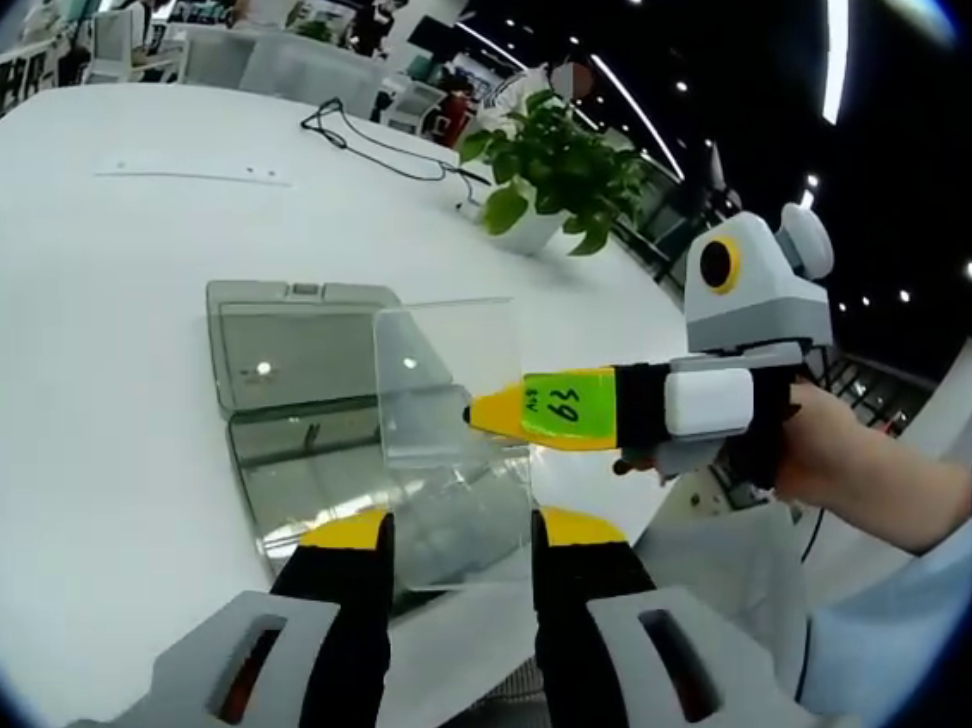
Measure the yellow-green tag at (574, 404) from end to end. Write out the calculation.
True size ≈ 2.8 cm
Edge pixels: (523, 404), (615, 404)
Apparent size = 615 − 523 = 92 px
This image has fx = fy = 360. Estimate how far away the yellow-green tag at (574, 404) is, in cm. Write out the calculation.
Depth = focal length × true size / apparent size = 360 × 2.8 / 92 = 11.0 cm
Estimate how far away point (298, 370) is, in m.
0.211
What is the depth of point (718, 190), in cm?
154.8
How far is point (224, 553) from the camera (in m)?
0.136
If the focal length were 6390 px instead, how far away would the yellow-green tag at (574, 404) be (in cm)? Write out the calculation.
Depth = focal length × true size / apparent size = 6390 × 2.8 / 92 = 194.5 cm
